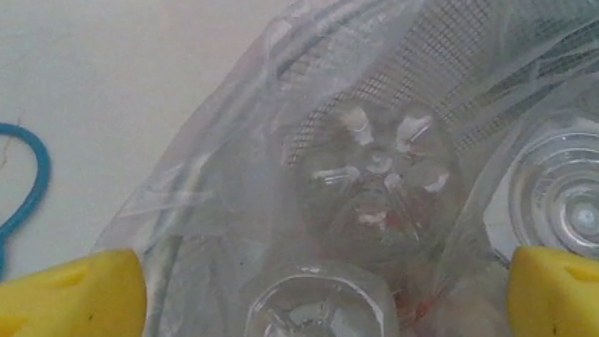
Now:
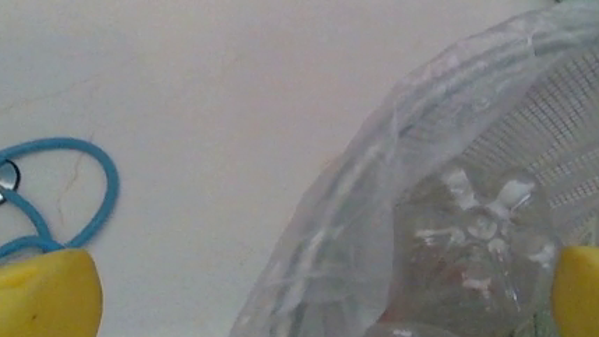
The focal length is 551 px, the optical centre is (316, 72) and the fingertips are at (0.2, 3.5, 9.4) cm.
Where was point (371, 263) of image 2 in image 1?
[258, 202]
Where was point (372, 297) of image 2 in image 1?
[268, 235]
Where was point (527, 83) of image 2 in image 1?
[413, 13]
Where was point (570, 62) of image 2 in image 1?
out of view
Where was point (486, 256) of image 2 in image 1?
[382, 191]
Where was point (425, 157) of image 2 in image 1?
[311, 92]
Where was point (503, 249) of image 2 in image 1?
[398, 182]
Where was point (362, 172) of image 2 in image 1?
[240, 110]
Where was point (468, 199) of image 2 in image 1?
[366, 137]
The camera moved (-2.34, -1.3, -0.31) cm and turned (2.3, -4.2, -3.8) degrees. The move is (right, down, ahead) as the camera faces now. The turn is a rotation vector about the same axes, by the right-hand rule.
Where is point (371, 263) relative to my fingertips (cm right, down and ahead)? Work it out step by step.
Same point in image 1: (258, 202)
Lens distortion: small
Corrected for the turn = (258, 202) rotated by (-2.3, 4.2, 3.8) degrees = (289, 222)
Disparity in x = 289 - 371 = -82 px
Pixels from centre = 289 - 316 = -27 px
Depth = (focal length × move right - pixels from centre × move ahead) / disparity = (551 × (-2.34) - (-27) × (-0.31)) / (-82) = (-1289.34 - 8.37) / (-82) = -1297.71 / (-82) = 15.8 cm
Right of the camera = (x - centre x) × depth / focal length = (371 - 316) × 15.8 / 551 = 1.6 cm
Down from the camera = (y - centre y) × depth / focal length = (263 - 72) × 15.8 / 551 = 5.5 cm
Offset = (right, down, depth) - fingertips = (1.6, 5.5, 15.8) - (0.2, 3.5, 9.4) = (1.4, 2.0, 6.4) cm
Would closing now pinch that exact spot? no
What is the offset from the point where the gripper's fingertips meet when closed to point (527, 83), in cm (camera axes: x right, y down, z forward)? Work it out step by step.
Same point in image 1: (413, 13)
Lens distortion: small
Corrected for the turn = (413, 13) rotated by (-2.3, 4.2, 3.8) degrees = (458, 42)
Disparity in x = 458 - 527 = -69 px
Pixels from centre = 458 - 316 = 142 px
Depth = (focal length × move right - pixels from centre × move ahead) / disparity = (551 × (-2.34) - 142 × (-0.31)) / (-69) = (-1289.34 - (-44.02)) / (-69) = -1245.32 / (-69) = 18.0 cm
Right of the camera = (x - centre x) × depth / focal length = (527 - 316) × 18.0 / 551 = 6.9 cm
Down from the camera = (y - centre y) × depth / focal length = (83 - 72) × 18.0 / 551 = 0.4 cm
Offset = (right, down, depth) - fingertips = (6.9, 0.4, 18.0) - (0.2, 3.5, 9.4) = (6.7, -3.1, 8.6) cm
Would closing now pinch that exact spot? no
